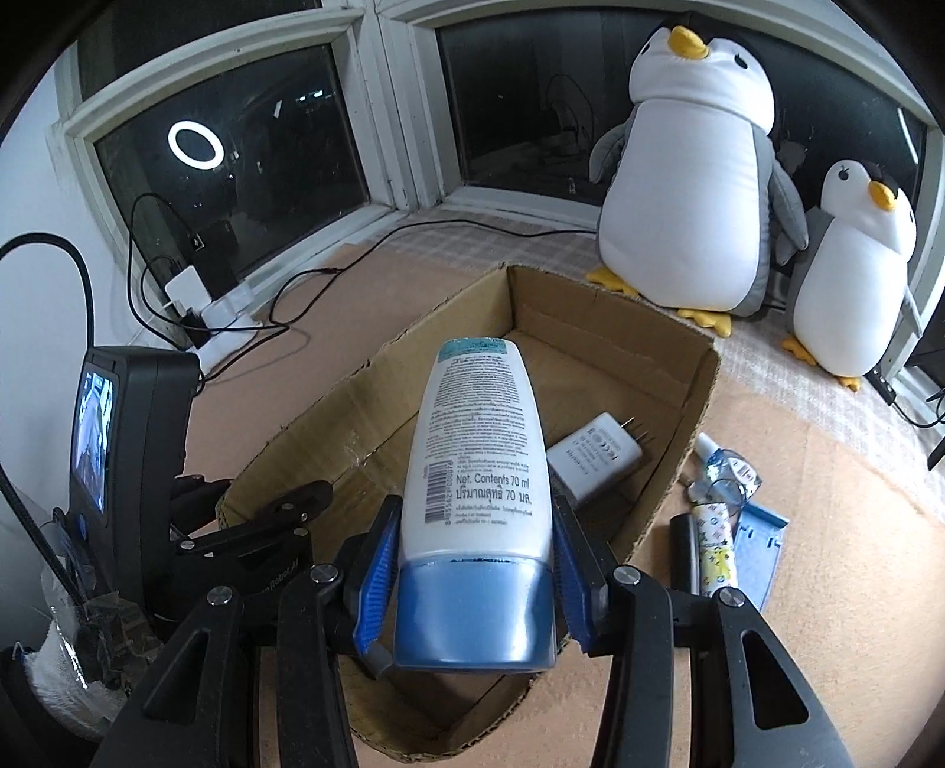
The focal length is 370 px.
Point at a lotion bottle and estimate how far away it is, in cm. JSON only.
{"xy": [473, 472], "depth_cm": 10.2}
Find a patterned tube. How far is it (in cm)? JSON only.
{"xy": [718, 546], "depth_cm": 15.8}
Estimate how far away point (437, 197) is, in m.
0.52
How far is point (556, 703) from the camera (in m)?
0.13
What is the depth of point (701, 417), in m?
0.15
